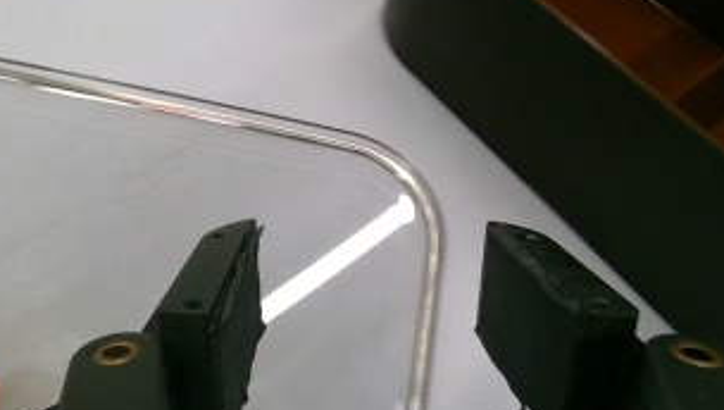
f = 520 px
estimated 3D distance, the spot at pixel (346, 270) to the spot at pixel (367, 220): 2 cm
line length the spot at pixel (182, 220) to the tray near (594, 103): 14 cm
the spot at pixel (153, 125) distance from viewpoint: 19 cm
